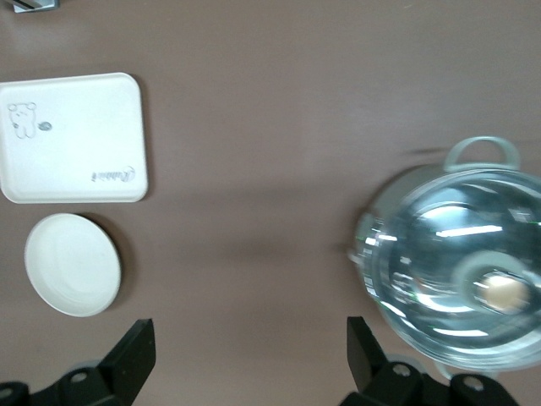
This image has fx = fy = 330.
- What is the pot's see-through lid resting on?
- The clear lid is on top of the pot.
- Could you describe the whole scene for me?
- A brownish-grey surface holds a white rectangular tray with a faint bear drawing and a small round white dish on the left. On the right is a pale green pot with a clear lid, partly cut off by the edge of the photo. Two black gripper fingers reach in from the bottom.
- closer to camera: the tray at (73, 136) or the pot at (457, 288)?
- The pot.
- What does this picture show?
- It shows a white tray, a round white dish and a lidded pot on a brownish surface, with a robot gripper's black fingers at the bottom.
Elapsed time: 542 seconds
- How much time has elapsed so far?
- 542 seconds
